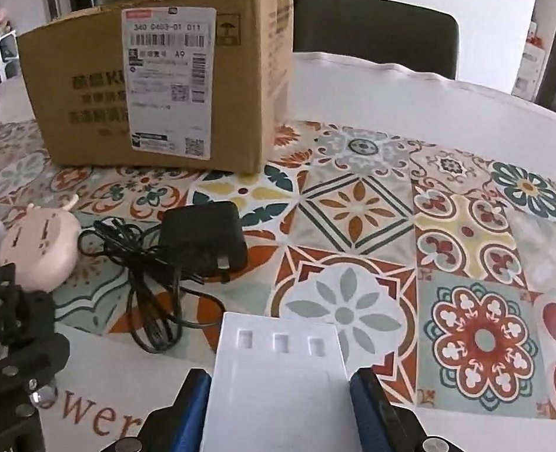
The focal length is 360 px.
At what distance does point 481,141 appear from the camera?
1.271 ft

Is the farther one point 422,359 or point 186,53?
point 186,53

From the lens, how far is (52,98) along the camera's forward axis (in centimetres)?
27.5

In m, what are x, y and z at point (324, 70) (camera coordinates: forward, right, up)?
(0.541, 0.073, 0.251)

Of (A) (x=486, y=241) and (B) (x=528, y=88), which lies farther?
(B) (x=528, y=88)

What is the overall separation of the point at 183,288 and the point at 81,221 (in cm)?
12.4

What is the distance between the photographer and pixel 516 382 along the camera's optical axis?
0.167m

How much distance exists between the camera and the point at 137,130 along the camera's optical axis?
0.946 ft

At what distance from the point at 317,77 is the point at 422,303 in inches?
16.00

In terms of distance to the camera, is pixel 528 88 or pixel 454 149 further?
pixel 528 88

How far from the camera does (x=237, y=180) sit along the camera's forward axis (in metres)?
0.304

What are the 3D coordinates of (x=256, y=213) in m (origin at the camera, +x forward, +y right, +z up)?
(0.271, -0.016, 0.010)

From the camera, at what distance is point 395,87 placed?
0.498 m

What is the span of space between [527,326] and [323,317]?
14.3 cm

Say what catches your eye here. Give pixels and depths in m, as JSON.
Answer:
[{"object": "patterned mat", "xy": [481, 255], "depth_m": 0.243}, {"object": "cardboard box", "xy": [157, 79], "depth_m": 0.254}, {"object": "white USB hub", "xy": [281, 408], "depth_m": 0.102}, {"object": "bench", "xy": [481, 114], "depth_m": 0.457}]

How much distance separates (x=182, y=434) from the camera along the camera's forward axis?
0.256 feet

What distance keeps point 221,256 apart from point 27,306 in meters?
0.117

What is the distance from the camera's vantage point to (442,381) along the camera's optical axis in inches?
6.74
